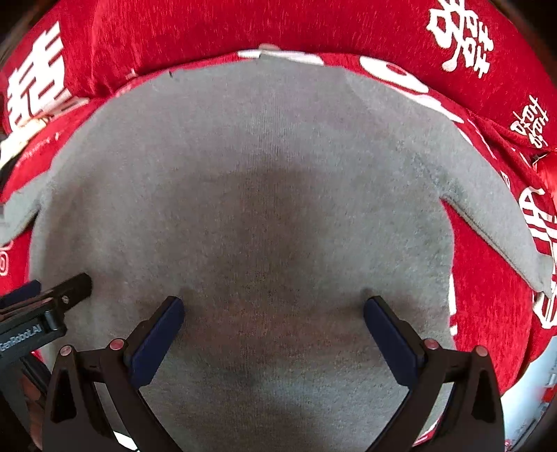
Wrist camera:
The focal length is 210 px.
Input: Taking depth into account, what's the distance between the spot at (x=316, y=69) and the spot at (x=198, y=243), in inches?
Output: Approximately 9.3 in
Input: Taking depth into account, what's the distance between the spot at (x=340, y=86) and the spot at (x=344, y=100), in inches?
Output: Approximately 1.2 in
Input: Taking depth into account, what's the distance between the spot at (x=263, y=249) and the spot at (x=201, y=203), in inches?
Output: Approximately 2.1 in
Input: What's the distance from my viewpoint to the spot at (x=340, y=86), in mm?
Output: Approximately 182 mm
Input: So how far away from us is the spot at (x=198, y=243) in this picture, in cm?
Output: Approximately 13.1 cm
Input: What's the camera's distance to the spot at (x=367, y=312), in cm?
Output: Approximately 11.3 cm
